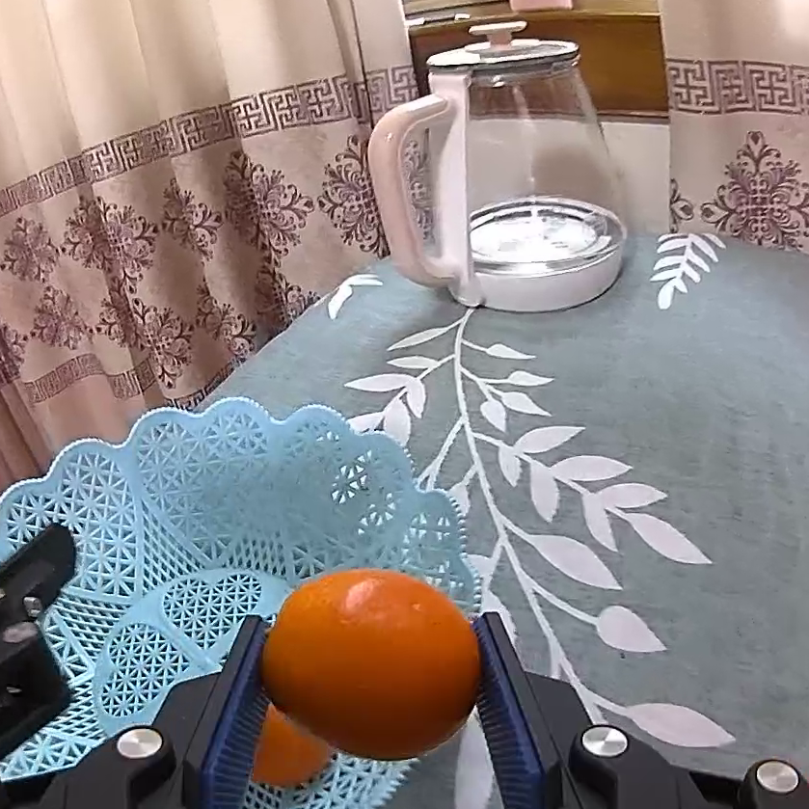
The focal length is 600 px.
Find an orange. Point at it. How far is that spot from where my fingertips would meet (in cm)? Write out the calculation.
Where the fingertips would meet: pixel (377, 642), depth ≈ 12.9 cm
Orange: pixel (371, 662), depth ≈ 9.5 cm
Forward = object depth − fingertip depth = 9.5 − 12.9 = -3.4 cm
Right of the fingertips ≈ -0.1 cm
Down from the fingertips ≈ -0.6 cm
Distance = √(forward² + right² + down²) = √((-3.4)² + (-0.1)² + (-0.6)²) = 3.5 cm
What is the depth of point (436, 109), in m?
0.32
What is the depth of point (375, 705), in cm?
9.3
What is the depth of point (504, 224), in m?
0.43
